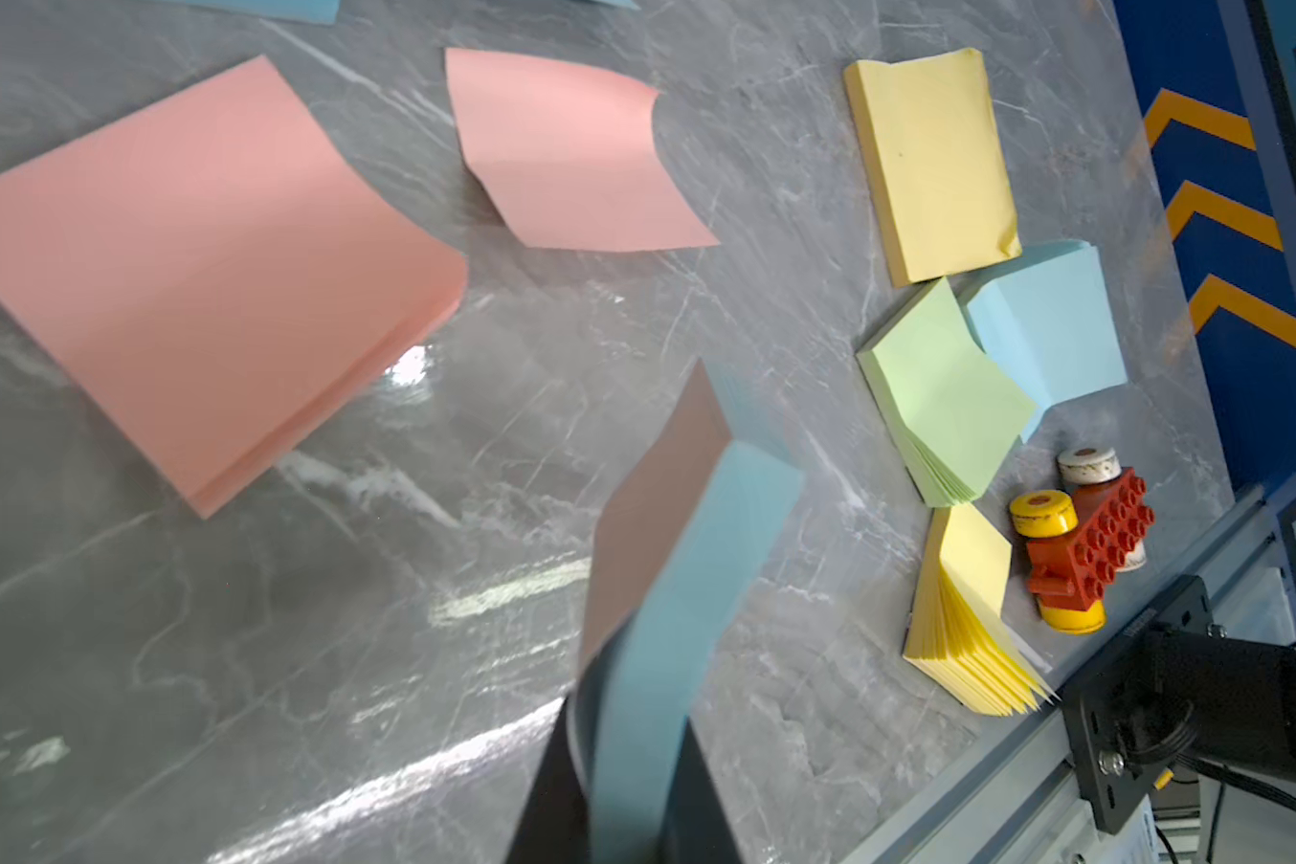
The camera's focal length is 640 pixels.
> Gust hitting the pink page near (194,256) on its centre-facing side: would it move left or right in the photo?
left
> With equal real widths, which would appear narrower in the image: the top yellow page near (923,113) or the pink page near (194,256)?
the top yellow page
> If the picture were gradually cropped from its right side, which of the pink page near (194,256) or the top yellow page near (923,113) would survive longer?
the pink page
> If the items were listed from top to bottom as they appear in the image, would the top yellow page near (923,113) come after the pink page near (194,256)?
no
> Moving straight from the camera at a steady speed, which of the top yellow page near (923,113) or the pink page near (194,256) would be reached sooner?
the pink page
